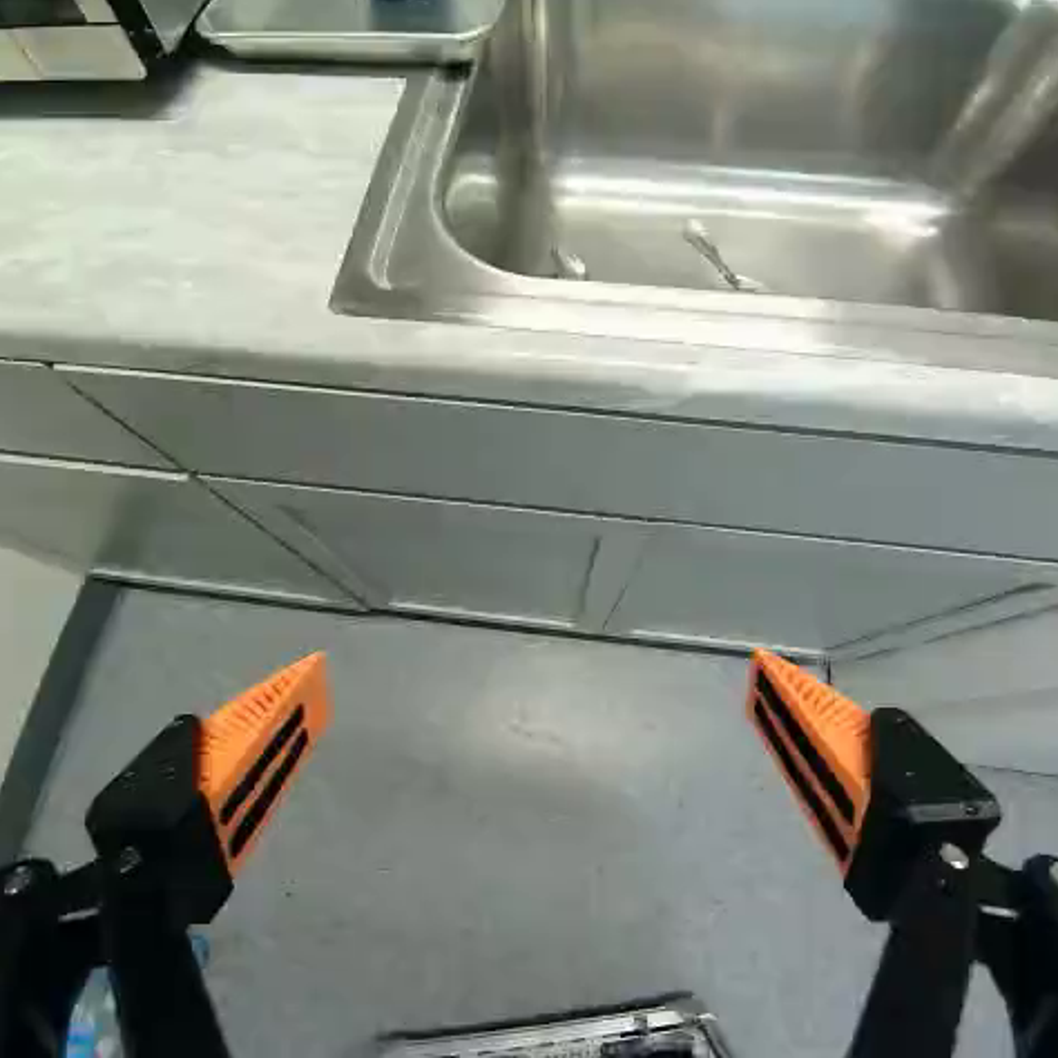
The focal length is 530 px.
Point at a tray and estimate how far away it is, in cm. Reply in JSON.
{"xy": [331, 45], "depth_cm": 39.8}
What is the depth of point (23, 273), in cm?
34.8
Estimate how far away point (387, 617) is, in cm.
109.4
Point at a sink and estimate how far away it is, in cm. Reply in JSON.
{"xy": [760, 97], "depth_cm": 53.7}
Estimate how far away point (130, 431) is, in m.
0.437
